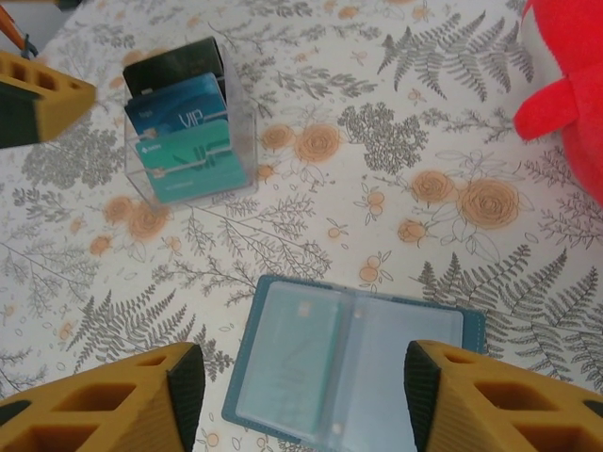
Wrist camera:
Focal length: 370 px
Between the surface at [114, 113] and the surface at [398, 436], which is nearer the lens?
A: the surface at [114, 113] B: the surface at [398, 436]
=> B: the surface at [398, 436]
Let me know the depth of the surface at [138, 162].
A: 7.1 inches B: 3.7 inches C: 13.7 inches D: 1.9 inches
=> C: 13.7 inches
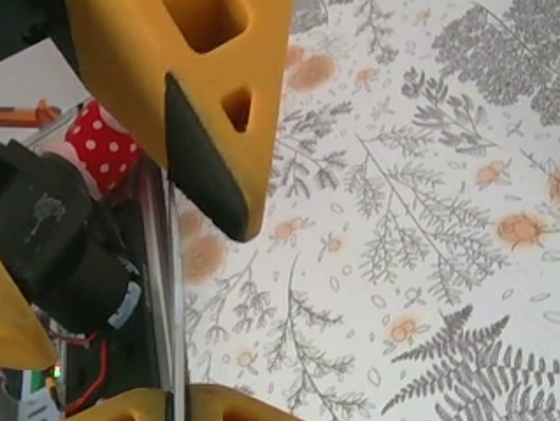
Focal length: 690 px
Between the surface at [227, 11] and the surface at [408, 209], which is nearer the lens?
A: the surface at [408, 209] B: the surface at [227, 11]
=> B: the surface at [227, 11]
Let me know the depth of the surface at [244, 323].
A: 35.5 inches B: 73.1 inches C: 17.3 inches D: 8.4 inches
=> C: 17.3 inches
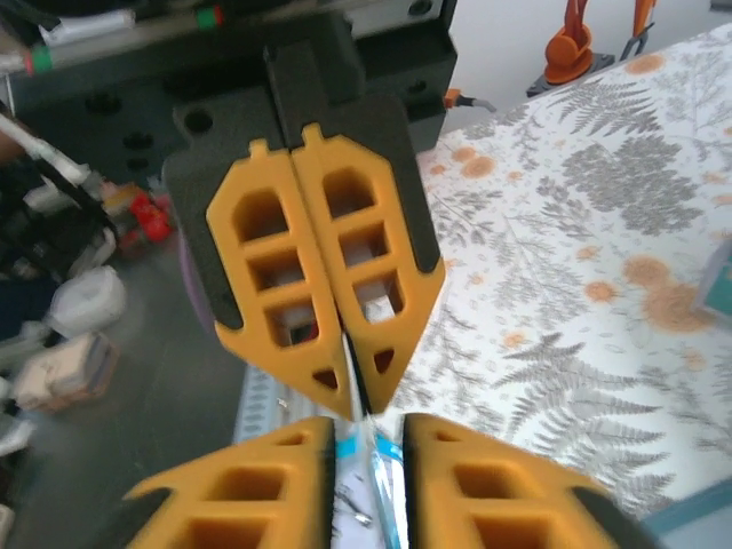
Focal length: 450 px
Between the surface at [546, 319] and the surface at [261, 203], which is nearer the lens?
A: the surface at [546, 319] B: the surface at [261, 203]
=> B: the surface at [261, 203]
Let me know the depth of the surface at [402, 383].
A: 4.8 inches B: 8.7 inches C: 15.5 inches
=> C: 15.5 inches
